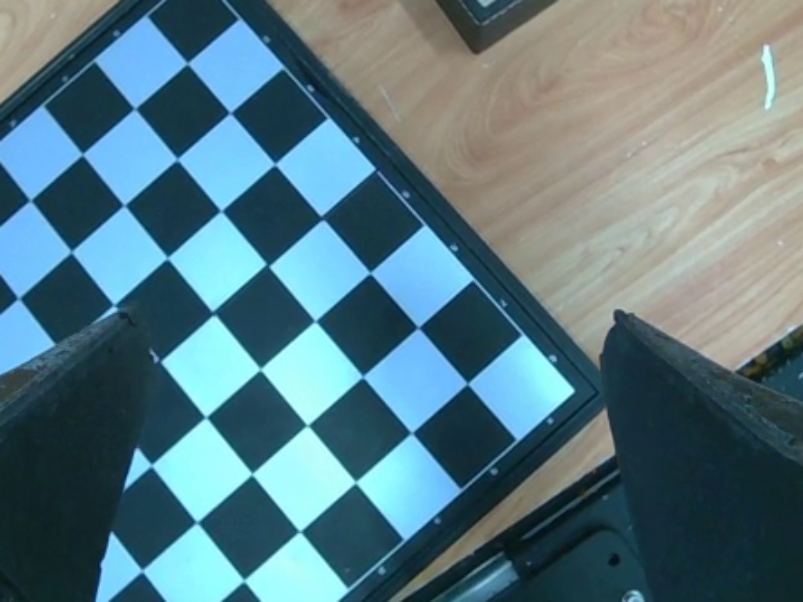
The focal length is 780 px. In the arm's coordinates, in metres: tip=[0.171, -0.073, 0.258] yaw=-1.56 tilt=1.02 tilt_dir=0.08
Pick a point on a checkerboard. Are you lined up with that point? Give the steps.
Checkerboard: pixel (185, 190)
Where the gripper would land if lowered straight down: (422, 329)
Gap right in the picture ~ -0.119 m
Gap up in the picture ~ 0.067 m
Picture right, in the arm's axes = (cos(yaw), sin(yaw)) = (cos(-1.56), sin(-1.56)) = (0.011, -1.000)
Picture up, in the arm's axes = (-sin(yaw), cos(yaw)) = (1.000, 0.011)
Move = gap right * picture right + gap up * picture up = -0.119 * (0.011, -1.000) + 0.067 * (1.000, 0.011) = (0.066, 0.120) m
New position = tip + move = (0.171, -0.073) + (0.066, 0.120) = (0.237, 0.047) m
Distance to move = sqrt(0.066**2 + 0.120**2) = 0.137 m
Lined up (within 0.02 m)? 0.137 >= 0.02, so no
